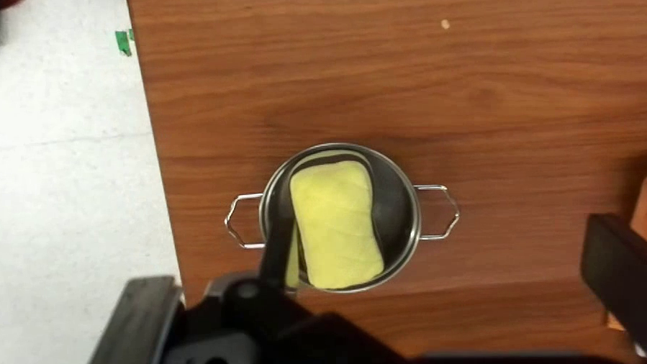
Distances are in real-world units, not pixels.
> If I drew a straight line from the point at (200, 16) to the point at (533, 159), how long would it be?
22.6 centimeters.
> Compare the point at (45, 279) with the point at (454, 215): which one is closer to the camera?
The point at (454, 215).
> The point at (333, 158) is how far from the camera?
30.7 centimeters.
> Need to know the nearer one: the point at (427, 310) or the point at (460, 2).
The point at (460, 2).
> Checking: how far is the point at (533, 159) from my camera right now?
33.3 centimeters.
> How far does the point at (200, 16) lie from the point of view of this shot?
32.3 centimeters.
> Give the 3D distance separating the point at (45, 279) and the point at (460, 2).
126.6 centimeters.
